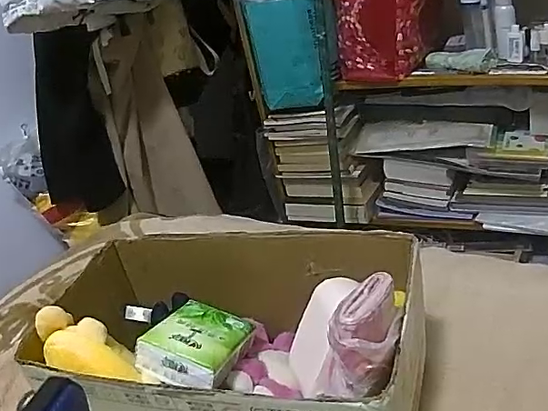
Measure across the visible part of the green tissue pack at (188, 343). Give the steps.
Physical size ~ 6.6 cm
Edge pixels: (143, 334), (243, 355)
Apparent size = sqrt((243 - 143)**2 + (355 - 334)**2) = 102 px
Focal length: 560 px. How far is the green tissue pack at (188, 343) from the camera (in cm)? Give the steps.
Distance from the camera = focal length * physical size / apparent size = 560 * 6.6 / 102 = 36.2 cm
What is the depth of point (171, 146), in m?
1.284
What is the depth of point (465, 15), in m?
1.078
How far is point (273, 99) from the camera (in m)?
1.197
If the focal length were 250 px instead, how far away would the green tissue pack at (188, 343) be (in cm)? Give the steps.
Distance from the camera = focal length * physical size / apparent size = 250 * 6.6 / 102 = 16.2 cm
